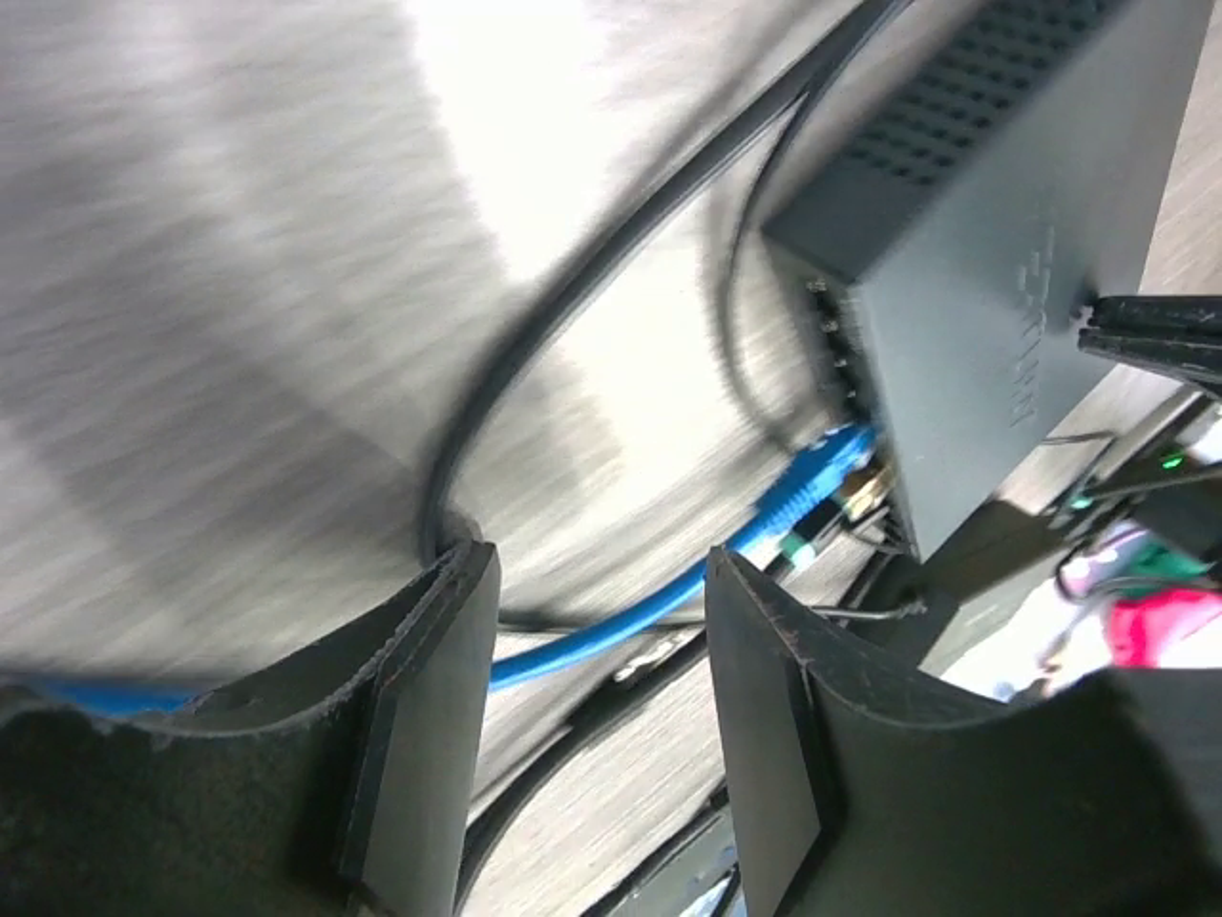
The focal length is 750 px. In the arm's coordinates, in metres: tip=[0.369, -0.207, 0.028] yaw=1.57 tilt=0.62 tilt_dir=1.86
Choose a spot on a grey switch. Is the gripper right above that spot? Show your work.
Grey switch: at (991, 230)
Where the gripper would land: (555, 509)
Offset right in the picture ~ 0.089 m
Offset up in the picture ~ 0.050 m
Picture right, in the arm's axes = (cos(yaw), sin(yaw)) = (cos(1.57), sin(1.57)) = (0.001, 1.000)
Picture up, in the arm's axes = (-sin(yaw), cos(yaw)) = (-1.000, 0.001)
Move = offset right * picture right + offset up * picture up = 0.089 * (0.001, 1.000) + 0.050 * (-1.000, 0.001) = (-0.050, 0.089) m
Goal = tip + move = (0.369, -0.207) + (-0.050, 0.089) = (0.319, -0.118) m
Distance to move = sqrt((-0.050)**2 + 0.089**2) = 0.102 m
Lined up (within 0.02 m)? 0.102 >= 0.02, so no
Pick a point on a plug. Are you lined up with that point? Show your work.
Plug: at (818, 478)
Where the gripper would land: (555, 509)
Offset right in the picture ~ 0.067 m
Offset up in the picture ~ -0.013 m, ignoring height (the point only appears above the landing spot because of the viewpoint)
Picture right, in the arm's axes = (cos(yaw), sin(yaw)) = (cos(1.57), sin(1.57)) = (0.001, 1.000)
Picture up, in the arm's axes = (-sin(yaw), cos(yaw)) = (-1.000, 0.001)
Move = offset right * picture right + offset up * picture up = 0.067 * (0.001, 1.000) + (-0.013) * (-1.000, 0.001) = (0.013, 0.067) m
Goal = tip + move = (0.369, -0.207) + (0.013, 0.067) = (0.382, -0.140) m
Distance to move = sqrt(0.013**2 + 0.067**2) = 0.068 m
Lined up (within 0.02 m)? 0.068 >= 0.02, so no
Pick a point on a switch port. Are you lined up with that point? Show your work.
Switch port: at (846, 400)
Where the gripper would land: (555, 509)
Offset right in the picture ~ 0.072 m
Offset up in the picture ~ 0.008 m
Picture right, in the arm's axes = (cos(yaw), sin(yaw)) = (cos(1.57), sin(1.57)) = (0.001, 1.000)
Picture up, in the arm's axes = (-sin(yaw), cos(yaw)) = (-1.000, 0.001)
Move = offset right * picture right + offset up * picture up = 0.072 * (0.001, 1.000) + 0.008 * (-1.000, 0.001) = (-0.008, 0.072) m
Goal = tip + move = (0.369, -0.207) + (-0.008, 0.072) = (0.361, -0.135) m
Distance to move = sqrt((-0.008)**2 + 0.072**2) = 0.072 m
Lined up (within 0.02 m)? 0.072 >= 0.02, so no
